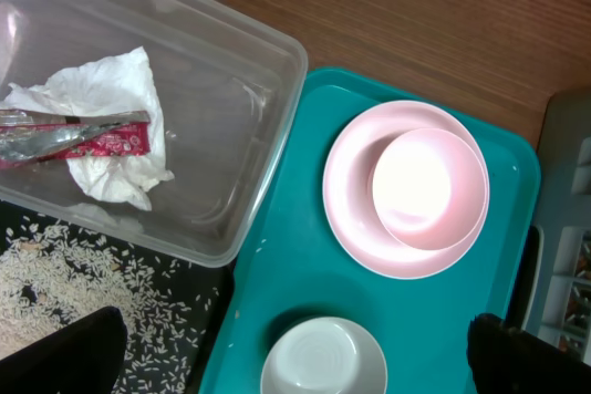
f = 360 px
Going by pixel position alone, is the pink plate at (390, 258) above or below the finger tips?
above

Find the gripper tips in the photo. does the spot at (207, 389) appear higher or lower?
lower

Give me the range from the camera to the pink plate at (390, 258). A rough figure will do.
381 millimeters

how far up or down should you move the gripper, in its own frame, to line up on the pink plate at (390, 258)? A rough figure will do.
down by 151 millimeters

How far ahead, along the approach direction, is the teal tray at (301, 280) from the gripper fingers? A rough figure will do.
231 millimeters

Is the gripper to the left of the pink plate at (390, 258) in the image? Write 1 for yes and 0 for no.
1

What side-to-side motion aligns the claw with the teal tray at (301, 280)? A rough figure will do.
right by 3 millimeters

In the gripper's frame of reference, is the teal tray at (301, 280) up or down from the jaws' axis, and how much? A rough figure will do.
down by 169 millimeters

